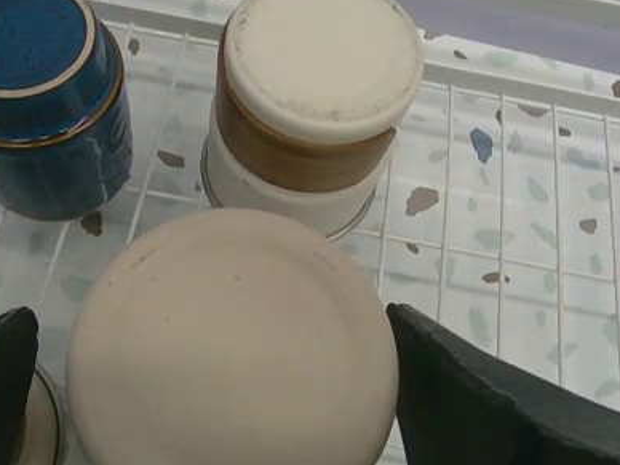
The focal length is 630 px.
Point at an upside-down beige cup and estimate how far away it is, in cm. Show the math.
Location: (234, 339)
Endpoints: (67, 376), (397, 376)
Apparent size = 397 - 67 = 330 px
True size: about 5.8 cm
Depth = focal length * true size / apparent size = 630 * 5.8 / 330 = 11.1 cm
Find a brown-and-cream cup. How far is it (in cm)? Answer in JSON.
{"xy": [309, 99], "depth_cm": 18.9}
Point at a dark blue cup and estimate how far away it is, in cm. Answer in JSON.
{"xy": [29, 91], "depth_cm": 18.9}
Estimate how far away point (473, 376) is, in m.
0.098
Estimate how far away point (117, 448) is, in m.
0.102
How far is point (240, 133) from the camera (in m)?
0.206
